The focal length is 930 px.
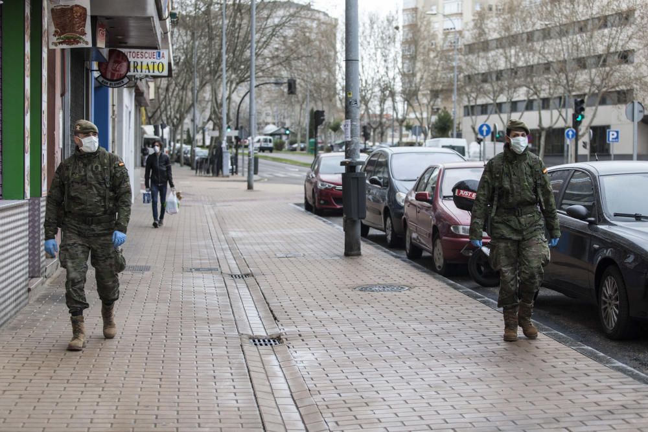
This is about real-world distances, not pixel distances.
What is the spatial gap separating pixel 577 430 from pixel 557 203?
15.2 feet

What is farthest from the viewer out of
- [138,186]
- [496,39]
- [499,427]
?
[496,39]

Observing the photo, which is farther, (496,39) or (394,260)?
(496,39)

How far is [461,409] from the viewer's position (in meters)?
5.82

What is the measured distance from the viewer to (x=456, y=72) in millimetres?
72438

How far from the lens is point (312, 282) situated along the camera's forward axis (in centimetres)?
1145

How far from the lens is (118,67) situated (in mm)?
16422

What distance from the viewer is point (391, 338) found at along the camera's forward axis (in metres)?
8.05

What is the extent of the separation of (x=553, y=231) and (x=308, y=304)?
3018 millimetres

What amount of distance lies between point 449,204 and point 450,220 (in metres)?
0.54

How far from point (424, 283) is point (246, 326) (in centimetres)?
330

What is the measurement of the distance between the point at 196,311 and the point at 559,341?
357 cm

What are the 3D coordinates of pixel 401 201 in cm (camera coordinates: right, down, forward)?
(131, -24, 1569)

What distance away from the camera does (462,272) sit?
1266 centimetres

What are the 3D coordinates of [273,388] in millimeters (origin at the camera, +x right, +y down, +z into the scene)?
(-349, 1199, 6473)

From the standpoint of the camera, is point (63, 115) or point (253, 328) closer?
point (253, 328)

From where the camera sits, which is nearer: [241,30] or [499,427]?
[499,427]

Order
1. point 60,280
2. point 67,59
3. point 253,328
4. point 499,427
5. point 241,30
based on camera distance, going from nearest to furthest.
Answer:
point 499,427
point 253,328
point 60,280
point 67,59
point 241,30

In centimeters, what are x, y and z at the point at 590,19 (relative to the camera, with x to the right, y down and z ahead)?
(1523, -1124, 5328)

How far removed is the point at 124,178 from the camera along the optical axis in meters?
7.32

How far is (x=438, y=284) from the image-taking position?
36.9 ft

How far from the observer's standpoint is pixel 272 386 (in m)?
6.50

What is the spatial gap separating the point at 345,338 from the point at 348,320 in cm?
80
